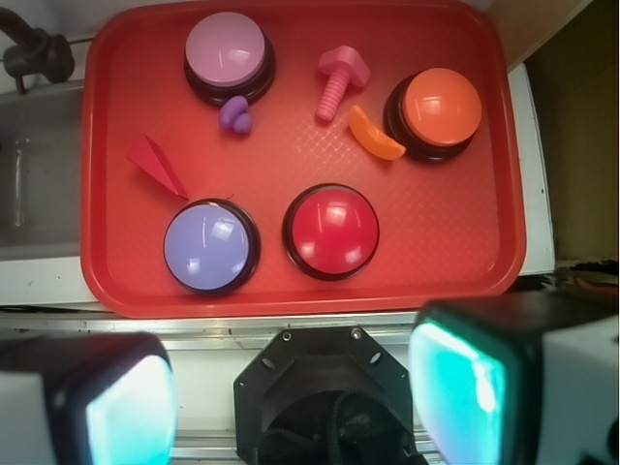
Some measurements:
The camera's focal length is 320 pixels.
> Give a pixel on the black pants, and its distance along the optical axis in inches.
I can't tell, because I don't see any black pants.
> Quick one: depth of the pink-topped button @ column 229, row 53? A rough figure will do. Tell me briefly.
Approximately 11 inches.
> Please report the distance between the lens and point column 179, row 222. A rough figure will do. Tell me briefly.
Approximately 10 inches.
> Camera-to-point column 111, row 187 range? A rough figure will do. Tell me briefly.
About 12 inches from the camera.
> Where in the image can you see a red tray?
column 465, row 194
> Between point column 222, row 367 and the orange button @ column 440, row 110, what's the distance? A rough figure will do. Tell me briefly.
Around 12 inches.
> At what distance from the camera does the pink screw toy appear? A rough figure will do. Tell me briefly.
Maybe 11 inches.
